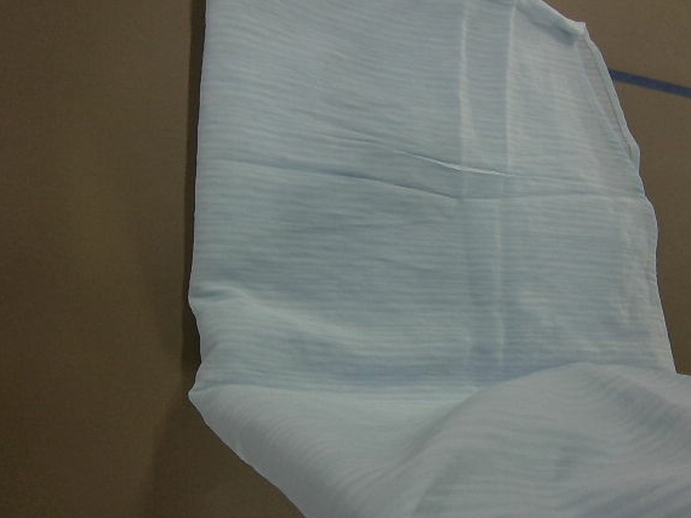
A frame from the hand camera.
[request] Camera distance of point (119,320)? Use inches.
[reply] 13.3
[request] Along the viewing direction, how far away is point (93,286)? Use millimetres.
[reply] 336
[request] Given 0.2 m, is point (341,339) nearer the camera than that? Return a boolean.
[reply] False
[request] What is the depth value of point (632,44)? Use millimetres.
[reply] 495
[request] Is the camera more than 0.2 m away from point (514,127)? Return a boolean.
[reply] True
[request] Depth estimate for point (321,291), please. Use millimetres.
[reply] 372
